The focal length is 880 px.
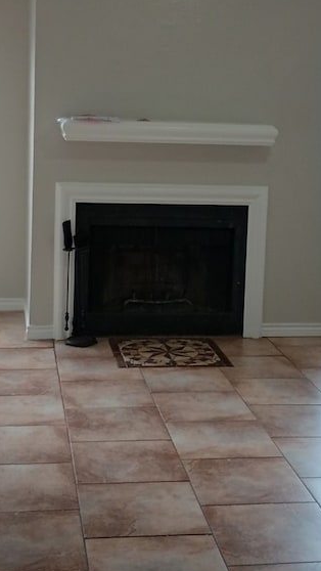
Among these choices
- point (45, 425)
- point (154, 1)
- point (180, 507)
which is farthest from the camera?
point (154, 1)

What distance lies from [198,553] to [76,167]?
2.67 metres

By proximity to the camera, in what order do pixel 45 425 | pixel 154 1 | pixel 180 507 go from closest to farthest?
pixel 180 507 → pixel 45 425 → pixel 154 1

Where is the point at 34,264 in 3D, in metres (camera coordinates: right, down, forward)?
(-0.72, -0.12, 5.04)

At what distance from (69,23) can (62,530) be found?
9.48 feet

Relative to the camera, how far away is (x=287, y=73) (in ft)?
16.4

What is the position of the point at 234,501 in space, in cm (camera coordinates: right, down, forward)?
(26, 75, 312)

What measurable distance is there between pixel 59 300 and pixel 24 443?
5.20 ft

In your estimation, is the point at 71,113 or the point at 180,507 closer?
the point at 180,507

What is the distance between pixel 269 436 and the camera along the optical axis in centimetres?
373

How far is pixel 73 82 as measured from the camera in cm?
480

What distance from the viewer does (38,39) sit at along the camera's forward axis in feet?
15.5

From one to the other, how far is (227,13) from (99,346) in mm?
1995

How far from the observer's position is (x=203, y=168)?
16.4ft

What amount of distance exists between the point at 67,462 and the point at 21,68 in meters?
2.89

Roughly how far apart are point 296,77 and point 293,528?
2.90 m

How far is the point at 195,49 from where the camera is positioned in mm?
4878

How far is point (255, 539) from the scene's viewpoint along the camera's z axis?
9.37 feet

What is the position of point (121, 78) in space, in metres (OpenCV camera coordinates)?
(-0.22, -1.15, 4.84)

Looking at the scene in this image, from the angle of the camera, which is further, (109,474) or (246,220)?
(246,220)

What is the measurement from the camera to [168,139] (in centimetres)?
478

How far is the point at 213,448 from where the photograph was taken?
359 centimetres

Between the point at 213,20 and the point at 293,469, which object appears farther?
the point at 213,20
